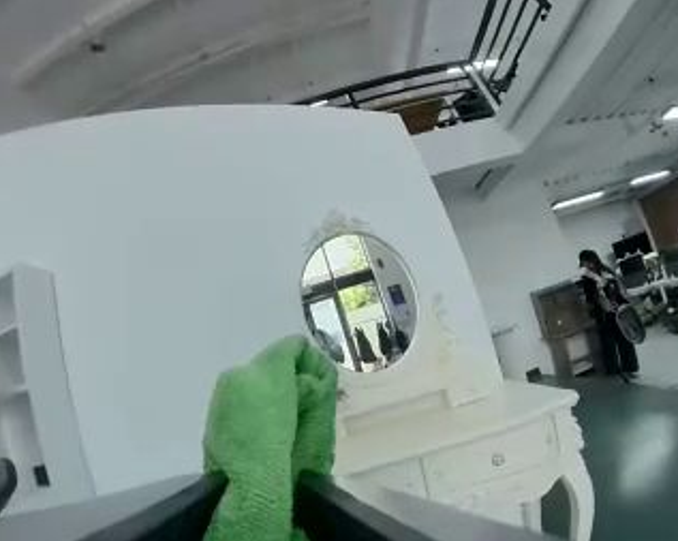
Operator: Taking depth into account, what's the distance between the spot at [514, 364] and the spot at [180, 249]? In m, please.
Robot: ~3.820 meters
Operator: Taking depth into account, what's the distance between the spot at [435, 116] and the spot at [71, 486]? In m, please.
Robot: ~4.379 meters
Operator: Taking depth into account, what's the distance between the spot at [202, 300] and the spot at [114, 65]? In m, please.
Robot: ~4.890 meters
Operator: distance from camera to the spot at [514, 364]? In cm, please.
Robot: It's roughly 362.4 centimeters from the lens.
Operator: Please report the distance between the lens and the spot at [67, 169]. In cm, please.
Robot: Approximately 144.8 centimeters.
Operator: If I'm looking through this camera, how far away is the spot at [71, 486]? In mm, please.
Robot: About 945 millimeters from the camera.
